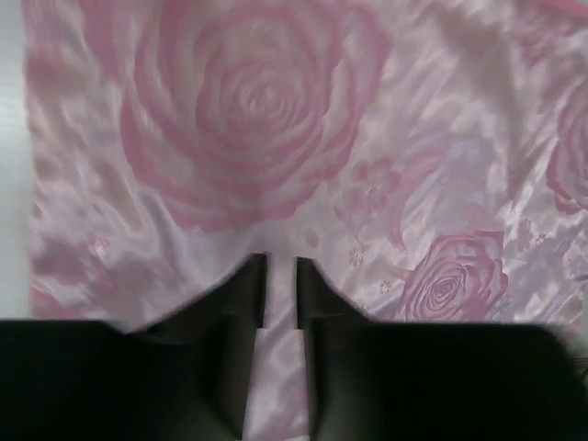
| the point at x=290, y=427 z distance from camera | 29 cm |
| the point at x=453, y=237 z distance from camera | 29 cm |
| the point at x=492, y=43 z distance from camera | 24 cm |
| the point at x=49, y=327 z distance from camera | 3 cm |
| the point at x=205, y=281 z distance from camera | 22 cm |
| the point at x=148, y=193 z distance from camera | 19 cm |
